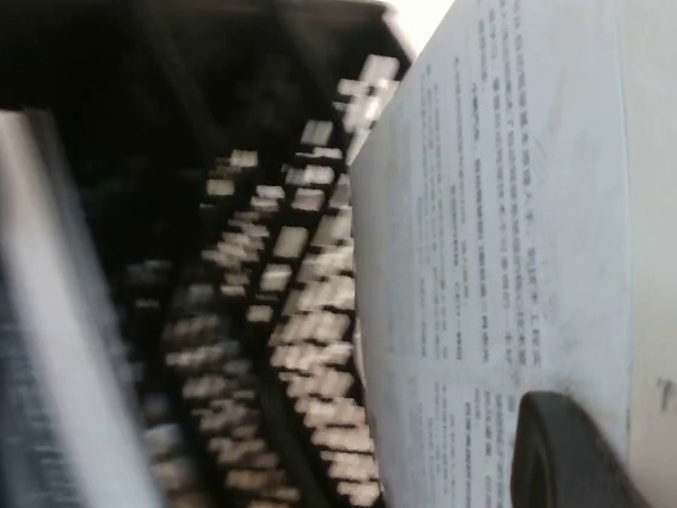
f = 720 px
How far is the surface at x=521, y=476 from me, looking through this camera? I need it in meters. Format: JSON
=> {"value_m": 0.109}
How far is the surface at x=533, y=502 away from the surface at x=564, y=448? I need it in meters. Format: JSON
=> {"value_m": 0.014}
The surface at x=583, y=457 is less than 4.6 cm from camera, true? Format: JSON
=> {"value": false}
